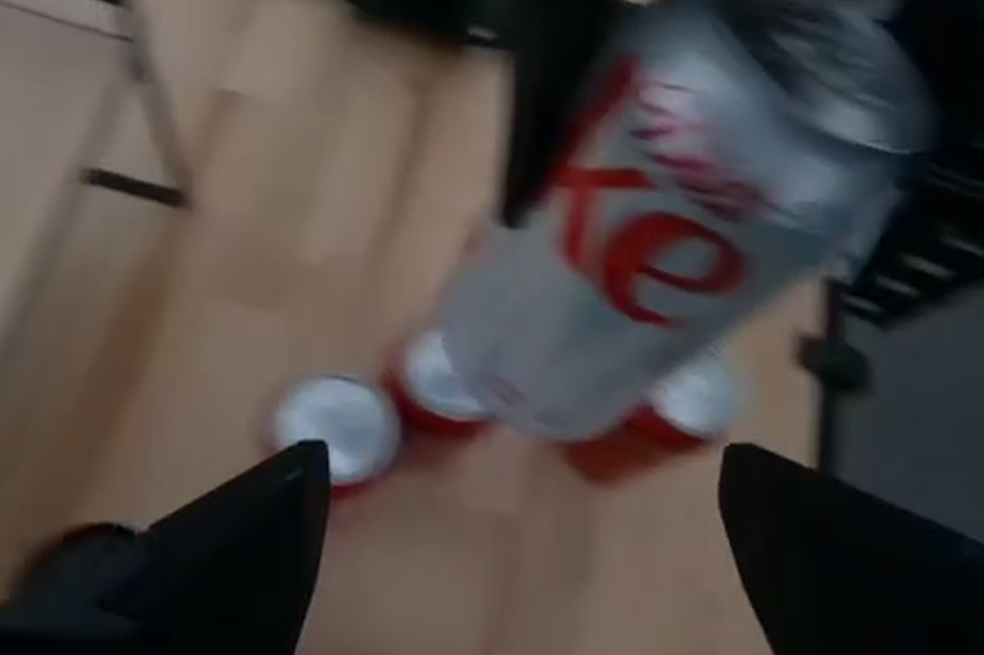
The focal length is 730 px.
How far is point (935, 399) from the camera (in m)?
1.594
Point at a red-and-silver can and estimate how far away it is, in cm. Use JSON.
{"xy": [681, 422], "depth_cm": 36.4}
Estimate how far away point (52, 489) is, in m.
0.406
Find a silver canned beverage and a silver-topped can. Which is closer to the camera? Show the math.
Silver canned beverage: at (753, 131), depth ≈ 13.4 cm
Silver-topped can: at (332, 410), depth ≈ 33.1 cm
Comparison: 13.4 < 33.1
Answer: silver canned beverage
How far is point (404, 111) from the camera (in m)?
0.539
